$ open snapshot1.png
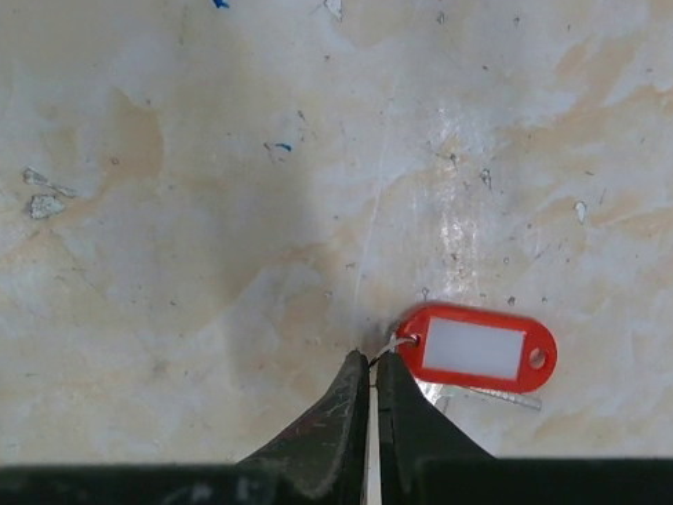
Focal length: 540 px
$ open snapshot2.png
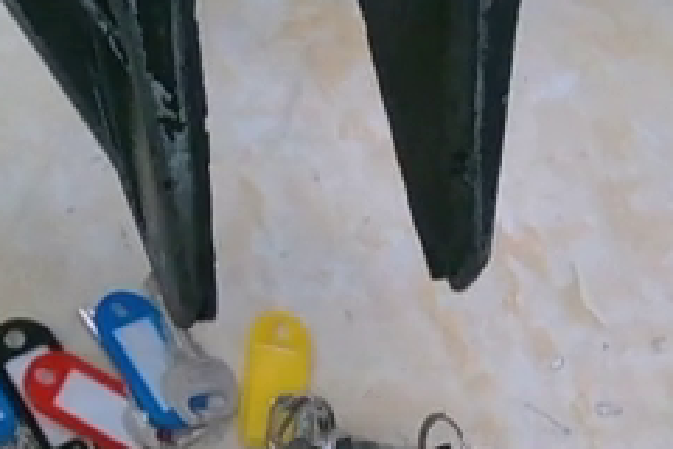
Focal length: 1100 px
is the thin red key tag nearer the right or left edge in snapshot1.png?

right

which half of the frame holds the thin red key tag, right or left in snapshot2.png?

left

